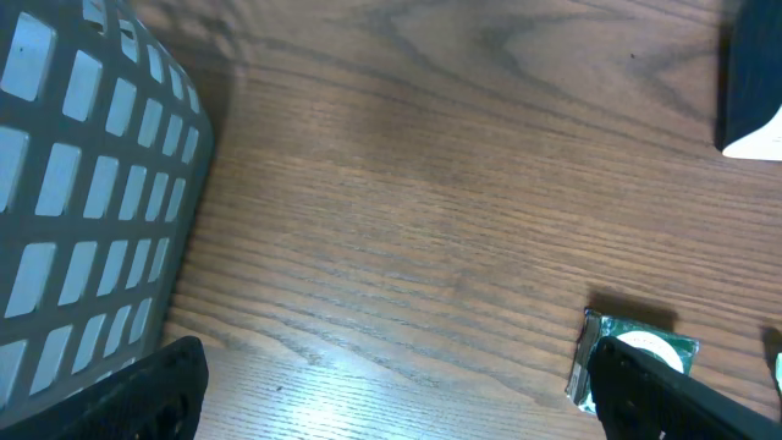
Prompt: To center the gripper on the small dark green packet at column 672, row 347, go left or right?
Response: right

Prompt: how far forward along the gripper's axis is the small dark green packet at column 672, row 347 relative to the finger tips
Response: 11.7 centimetres

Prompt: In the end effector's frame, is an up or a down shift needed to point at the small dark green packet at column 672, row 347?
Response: down

